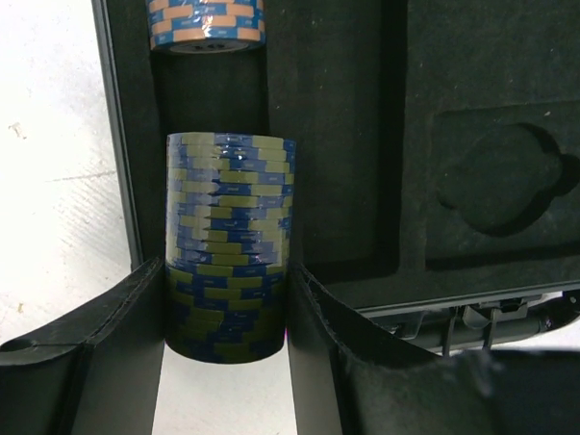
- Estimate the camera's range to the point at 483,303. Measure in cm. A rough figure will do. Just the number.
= 20
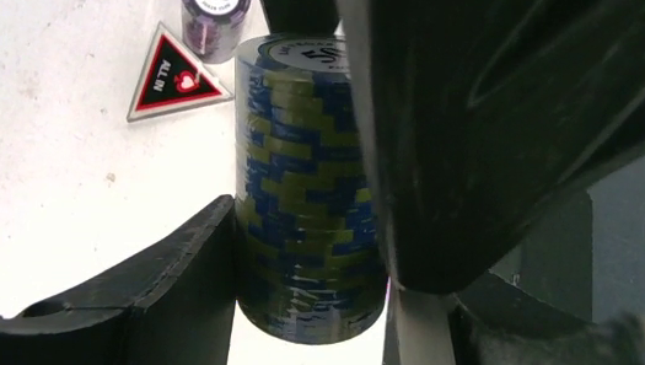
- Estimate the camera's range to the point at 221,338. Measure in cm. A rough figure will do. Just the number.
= 12
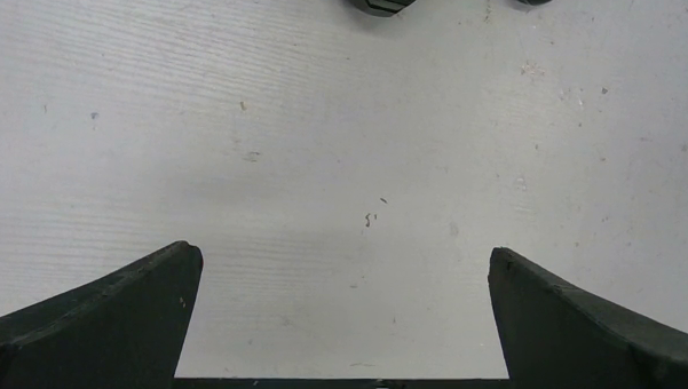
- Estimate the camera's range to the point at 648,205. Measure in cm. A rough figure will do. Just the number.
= 38
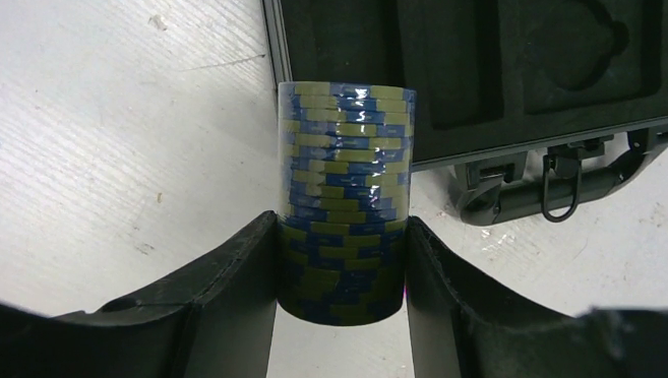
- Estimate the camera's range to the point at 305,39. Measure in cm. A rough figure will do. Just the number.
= 19
